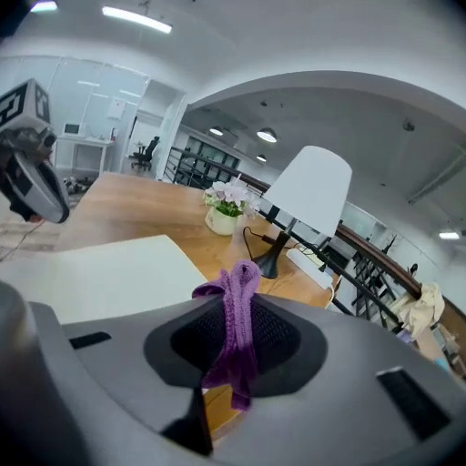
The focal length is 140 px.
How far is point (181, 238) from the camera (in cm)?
37.7
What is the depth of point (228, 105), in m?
3.308
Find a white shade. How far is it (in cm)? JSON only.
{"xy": [310, 189], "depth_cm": 27.1}
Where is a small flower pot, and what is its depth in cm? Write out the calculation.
Pixel: (221, 224)
Endpoints: (205, 216), (234, 228)
Span in the image = √((234 − 205)² + (228 − 216)²) = 31 px
True span ≈ 11.7 cm
Depth = focal length × true span ÷ span in the image = 140 × 11.7 ÷ 31 = 52.8 cm
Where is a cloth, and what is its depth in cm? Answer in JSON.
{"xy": [233, 287], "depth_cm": 9.9}
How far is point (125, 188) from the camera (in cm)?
47.6
